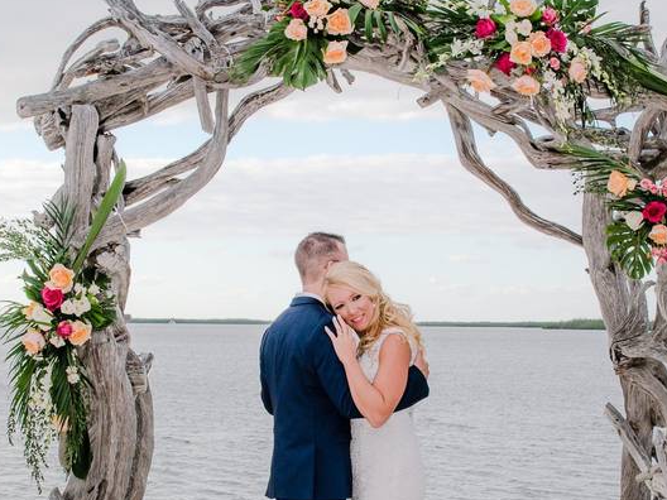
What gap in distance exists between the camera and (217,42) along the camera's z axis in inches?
157

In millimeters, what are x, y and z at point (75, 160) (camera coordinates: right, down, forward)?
(-977, -337, 4002)

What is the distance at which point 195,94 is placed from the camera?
405cm

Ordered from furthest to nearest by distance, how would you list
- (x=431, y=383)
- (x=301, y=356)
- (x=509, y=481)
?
(x=431, y=383) → (x=509, y=481) → (x=301, y=356)

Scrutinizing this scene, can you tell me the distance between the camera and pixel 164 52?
12.9 ft

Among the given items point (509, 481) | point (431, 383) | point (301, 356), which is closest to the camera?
point (301, 356)

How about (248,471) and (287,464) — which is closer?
(287,464)

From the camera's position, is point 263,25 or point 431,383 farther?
point 431,383

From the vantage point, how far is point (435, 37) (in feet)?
12.8

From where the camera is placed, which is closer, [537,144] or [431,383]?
[537,144]

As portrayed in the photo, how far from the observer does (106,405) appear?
4.00 meters

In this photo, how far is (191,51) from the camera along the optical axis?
3949mm

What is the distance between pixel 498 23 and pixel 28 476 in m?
11.5

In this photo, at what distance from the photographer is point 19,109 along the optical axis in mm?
4087

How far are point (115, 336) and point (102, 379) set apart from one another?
168mm

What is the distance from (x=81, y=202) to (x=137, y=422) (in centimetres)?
87

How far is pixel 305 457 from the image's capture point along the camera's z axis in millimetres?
3533

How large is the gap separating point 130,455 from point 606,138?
222 cm

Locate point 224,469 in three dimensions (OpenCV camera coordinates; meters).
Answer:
(-1.52, 3.04, 14.83)

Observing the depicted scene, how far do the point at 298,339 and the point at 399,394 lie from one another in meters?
0.39

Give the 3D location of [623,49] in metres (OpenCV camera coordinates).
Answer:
(1.09, -0.75, 3.97)

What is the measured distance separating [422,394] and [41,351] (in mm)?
1416

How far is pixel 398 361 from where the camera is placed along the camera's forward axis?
3402mm
